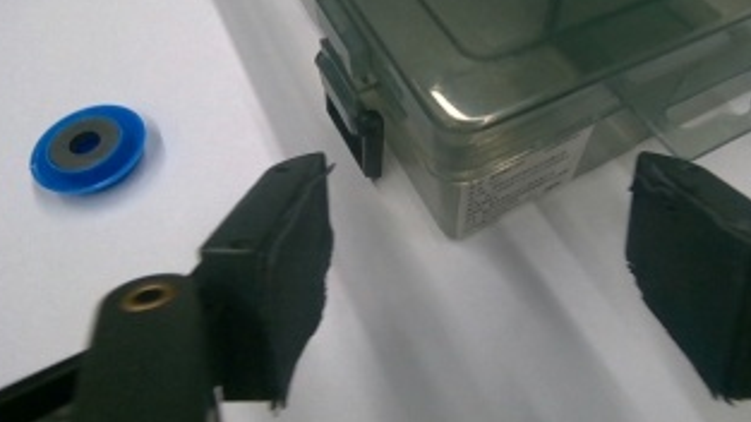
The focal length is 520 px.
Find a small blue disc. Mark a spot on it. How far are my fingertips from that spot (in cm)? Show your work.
Where the fingertips would meet: pixel (474, 186), depth ~ 11.2 cm
Small blue disc: pixel (85, 154), depth ~ 13.5 cm
Forward = object depth - fingertip depth = 13.5 - 11.2 = 2.3 cm
Right of the fingertips ~ -10.0 cm
Down from the fingertips ~ -0.7 cm
Straight-line distance = sqrt(forward**2 + right**2 + down**2) = sqrt(2.3**2 + (-10.0)**2 + (-0.7)**2) = 10.3 cm
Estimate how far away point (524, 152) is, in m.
0.108
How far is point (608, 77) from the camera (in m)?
0.103
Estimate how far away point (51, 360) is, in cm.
11.5
